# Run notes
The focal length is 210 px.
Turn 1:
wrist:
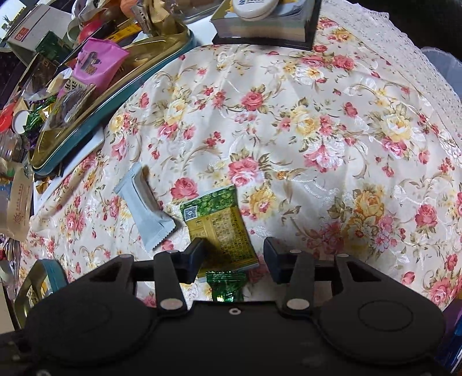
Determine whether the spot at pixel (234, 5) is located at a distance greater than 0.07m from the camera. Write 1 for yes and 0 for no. 1
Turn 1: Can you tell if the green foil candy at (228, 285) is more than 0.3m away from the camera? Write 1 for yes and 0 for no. 0
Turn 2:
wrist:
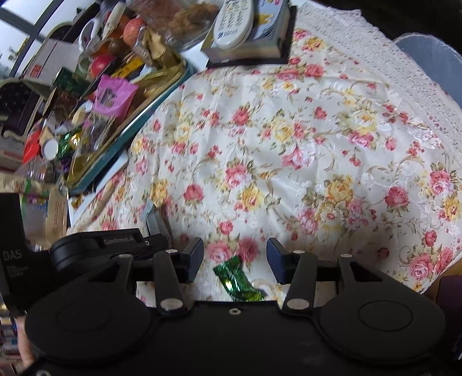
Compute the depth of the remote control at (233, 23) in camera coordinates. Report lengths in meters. The camera is 0.208m from the remote control at (233, 23).
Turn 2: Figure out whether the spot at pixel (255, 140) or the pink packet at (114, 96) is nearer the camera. The spot at pixel (255, 140) sits closer.
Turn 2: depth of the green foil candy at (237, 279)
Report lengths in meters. Around 0.203m.
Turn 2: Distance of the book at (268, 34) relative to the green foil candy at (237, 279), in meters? ~0.279m
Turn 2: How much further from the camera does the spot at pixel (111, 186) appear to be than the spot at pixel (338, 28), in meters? Looks like 0.101m.
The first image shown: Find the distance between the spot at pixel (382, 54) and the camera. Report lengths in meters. It's roughly 0.165m from the lens.
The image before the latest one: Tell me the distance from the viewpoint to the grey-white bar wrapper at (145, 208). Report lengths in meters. 0.177m from the camera.
